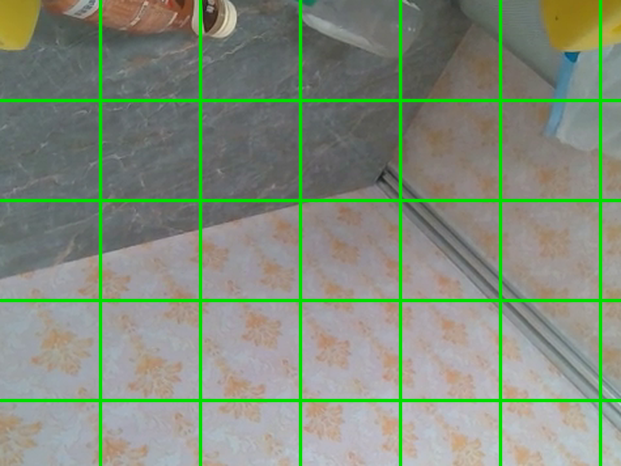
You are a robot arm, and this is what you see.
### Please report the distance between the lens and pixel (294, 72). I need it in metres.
About 0.564 metres

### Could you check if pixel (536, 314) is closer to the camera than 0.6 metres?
No

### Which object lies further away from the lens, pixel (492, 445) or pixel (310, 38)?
Pixel (492, 445)

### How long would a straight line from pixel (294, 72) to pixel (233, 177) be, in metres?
About 0.152 metres

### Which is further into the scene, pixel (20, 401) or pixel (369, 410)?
Pixel (369, 410)

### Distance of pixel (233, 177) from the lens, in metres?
About 0.634 metres

